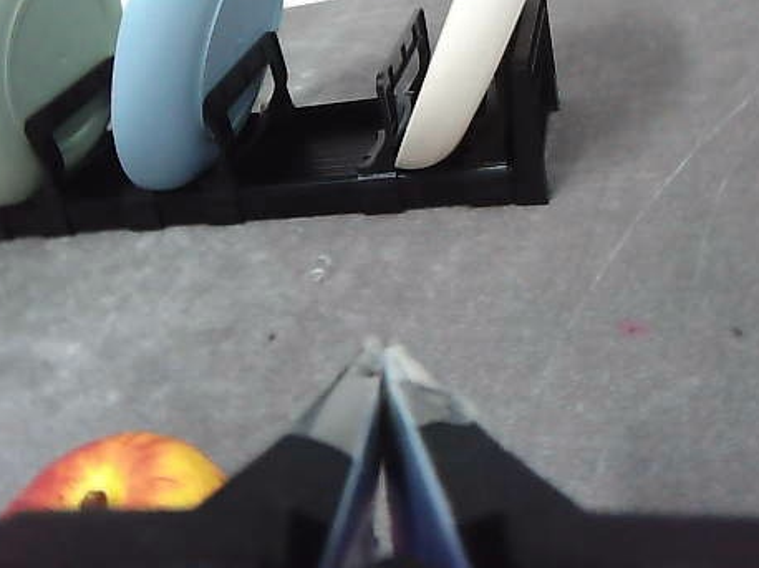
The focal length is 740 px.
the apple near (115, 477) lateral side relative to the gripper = left
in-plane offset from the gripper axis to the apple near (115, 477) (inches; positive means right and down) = [-3, 3]
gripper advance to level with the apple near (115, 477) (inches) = 2
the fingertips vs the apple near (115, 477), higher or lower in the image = higher
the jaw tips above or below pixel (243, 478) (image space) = above
